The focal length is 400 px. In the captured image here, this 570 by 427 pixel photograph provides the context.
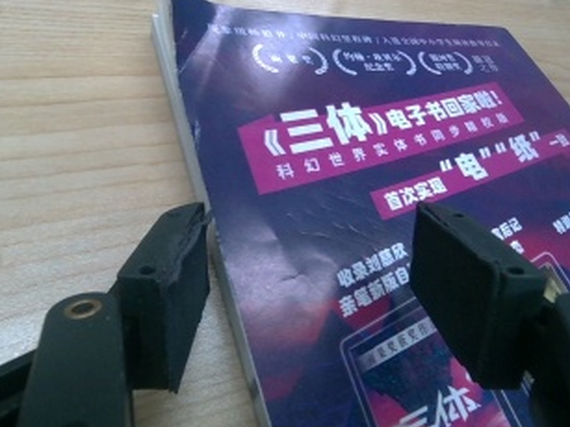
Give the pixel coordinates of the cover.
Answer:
(394, 99)

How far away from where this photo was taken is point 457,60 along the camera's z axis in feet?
0.590

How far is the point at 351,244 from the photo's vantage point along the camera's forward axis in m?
0.117

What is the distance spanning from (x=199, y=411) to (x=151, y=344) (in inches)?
1.64

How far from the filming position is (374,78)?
0.504ft

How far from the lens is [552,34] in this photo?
24.6cm

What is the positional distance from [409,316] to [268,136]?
0.066 m

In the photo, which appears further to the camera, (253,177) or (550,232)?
(550,232)

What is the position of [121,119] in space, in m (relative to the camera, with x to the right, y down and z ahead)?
(-0.054, -0.031, 0.129)

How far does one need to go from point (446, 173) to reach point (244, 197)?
2.90 inches

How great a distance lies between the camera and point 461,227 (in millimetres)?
82

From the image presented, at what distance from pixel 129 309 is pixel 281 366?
1.76 inches

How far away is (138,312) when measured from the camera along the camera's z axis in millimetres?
65

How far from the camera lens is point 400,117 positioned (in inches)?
5.80

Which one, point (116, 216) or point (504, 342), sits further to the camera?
point (116, 216)

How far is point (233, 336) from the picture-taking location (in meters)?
0.108

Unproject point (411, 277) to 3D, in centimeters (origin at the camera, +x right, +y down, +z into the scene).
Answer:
(3.1, 1.6, 10.1)

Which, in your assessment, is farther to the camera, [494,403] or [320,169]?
[320,169]
